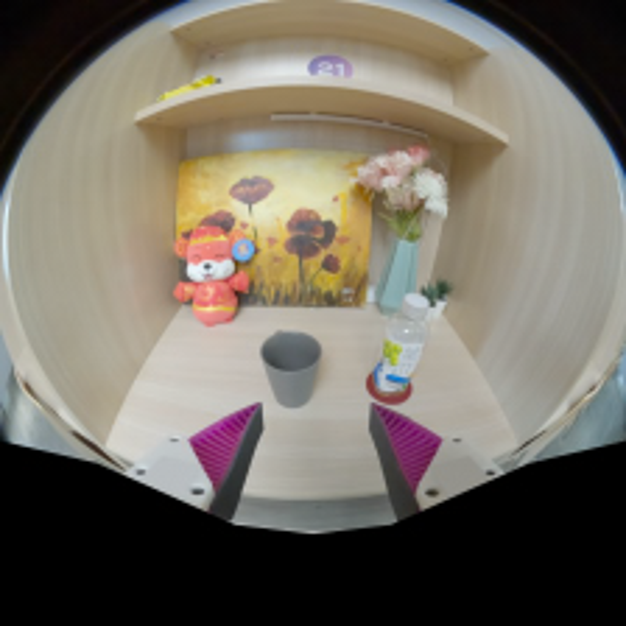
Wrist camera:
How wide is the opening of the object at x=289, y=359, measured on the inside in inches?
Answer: 3.3
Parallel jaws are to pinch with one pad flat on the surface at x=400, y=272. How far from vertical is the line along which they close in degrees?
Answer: 85
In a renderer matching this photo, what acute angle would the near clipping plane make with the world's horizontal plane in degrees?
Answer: 57
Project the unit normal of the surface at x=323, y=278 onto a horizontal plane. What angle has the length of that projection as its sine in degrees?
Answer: 79
